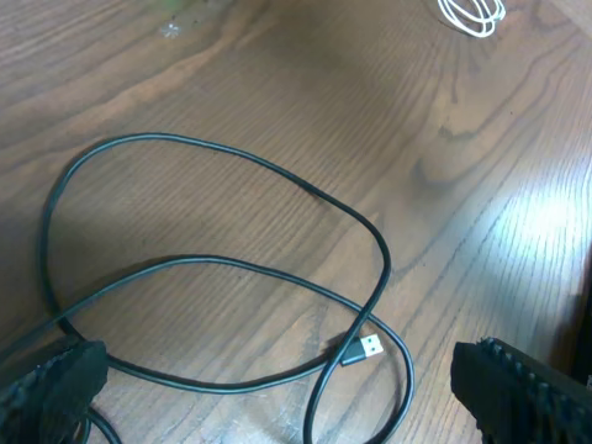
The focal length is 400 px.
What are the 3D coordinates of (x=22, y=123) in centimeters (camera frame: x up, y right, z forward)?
(6.2, -17.2, 24.5)

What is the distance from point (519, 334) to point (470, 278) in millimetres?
61

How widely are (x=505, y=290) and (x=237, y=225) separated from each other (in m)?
0.237

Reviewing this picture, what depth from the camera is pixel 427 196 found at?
0.355 metres

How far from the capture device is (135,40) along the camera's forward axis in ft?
0.992

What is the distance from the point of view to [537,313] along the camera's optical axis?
0.349 metres

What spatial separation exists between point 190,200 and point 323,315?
119 mm

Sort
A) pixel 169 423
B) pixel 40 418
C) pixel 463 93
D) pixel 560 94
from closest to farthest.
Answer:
1. pixel 40 418
2. pixel 169 423
3. pixel 463 93
4. pixel 560 94

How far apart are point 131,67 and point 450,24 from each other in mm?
385

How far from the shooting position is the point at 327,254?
292 millimetres

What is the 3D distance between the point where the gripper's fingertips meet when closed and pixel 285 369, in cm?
16.4

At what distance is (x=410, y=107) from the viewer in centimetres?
39.4

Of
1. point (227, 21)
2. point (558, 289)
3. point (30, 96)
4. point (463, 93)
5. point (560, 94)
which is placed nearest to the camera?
point (30, 96)

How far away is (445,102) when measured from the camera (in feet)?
1.374

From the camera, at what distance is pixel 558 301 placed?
366 mm

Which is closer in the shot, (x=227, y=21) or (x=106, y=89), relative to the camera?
(x=106, y=89)

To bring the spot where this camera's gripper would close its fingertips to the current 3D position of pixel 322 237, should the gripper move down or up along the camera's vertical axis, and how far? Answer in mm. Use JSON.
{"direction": "up", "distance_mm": 22}

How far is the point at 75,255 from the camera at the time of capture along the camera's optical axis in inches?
8.95

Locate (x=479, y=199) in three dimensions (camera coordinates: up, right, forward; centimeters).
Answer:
(2.1, 17.1, 38.0)

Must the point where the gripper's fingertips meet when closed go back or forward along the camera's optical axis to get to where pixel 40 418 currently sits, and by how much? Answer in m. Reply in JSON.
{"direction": "back", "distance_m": 0.026}

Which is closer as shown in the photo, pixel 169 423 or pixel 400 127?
pixel 169 423

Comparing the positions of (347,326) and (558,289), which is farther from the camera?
(558,289)

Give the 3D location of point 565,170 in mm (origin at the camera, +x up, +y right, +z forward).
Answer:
(57, 301, 454)

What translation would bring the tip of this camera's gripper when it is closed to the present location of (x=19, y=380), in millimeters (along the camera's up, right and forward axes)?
(5, -46, -25)

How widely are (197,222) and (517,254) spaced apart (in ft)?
0.946

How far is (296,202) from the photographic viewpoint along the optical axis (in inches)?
11.81

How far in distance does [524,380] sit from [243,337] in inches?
7.66
